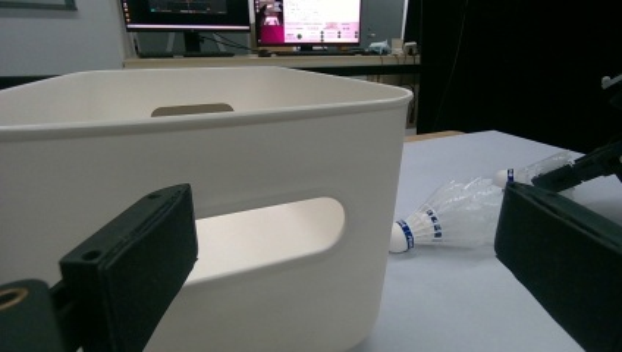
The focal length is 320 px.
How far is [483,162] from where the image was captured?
1.630 ft

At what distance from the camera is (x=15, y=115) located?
0.153 m

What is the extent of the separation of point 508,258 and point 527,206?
0.055ft

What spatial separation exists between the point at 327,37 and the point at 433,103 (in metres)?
0.714

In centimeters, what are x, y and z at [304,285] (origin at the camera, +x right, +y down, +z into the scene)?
(-0.3, 5.0, 14.6)

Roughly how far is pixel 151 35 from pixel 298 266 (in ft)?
7.299

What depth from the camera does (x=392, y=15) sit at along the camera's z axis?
3158 mm

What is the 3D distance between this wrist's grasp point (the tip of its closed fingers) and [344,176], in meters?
0.021

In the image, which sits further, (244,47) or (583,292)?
(244,47)

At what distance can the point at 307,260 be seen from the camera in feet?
0.464

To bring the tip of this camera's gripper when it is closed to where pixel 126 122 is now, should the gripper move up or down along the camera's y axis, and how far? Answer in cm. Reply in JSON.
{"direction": "up", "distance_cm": 2.3}

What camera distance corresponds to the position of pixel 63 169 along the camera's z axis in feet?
0.306

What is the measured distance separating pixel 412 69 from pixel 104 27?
1.250 meters

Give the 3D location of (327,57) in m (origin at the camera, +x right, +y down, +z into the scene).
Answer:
(0.077, -0.558, 1.503)

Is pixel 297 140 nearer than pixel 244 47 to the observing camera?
Yes

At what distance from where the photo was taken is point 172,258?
3.05 inches

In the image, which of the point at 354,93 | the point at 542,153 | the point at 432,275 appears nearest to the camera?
the point at 354,93

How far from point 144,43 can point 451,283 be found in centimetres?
222.4

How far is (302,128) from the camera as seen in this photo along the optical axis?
0.117 m

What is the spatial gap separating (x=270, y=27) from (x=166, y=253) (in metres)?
1.851

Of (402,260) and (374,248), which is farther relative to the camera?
(402,260)

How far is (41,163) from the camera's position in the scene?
0.298 ft

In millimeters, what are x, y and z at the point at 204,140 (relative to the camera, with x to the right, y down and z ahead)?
(-35, -12, 104)

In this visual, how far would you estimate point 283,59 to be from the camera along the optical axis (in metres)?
1.480

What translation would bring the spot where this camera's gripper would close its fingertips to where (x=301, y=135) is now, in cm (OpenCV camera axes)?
(-1.3, -2.2, 0.4)

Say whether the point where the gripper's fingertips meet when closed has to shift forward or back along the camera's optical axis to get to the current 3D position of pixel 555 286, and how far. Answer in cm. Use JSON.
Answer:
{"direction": "back", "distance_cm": 4.4}

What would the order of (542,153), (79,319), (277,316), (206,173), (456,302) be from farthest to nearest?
(542,153) → (456,302) → (277,316) → (206,173) → (79,319)
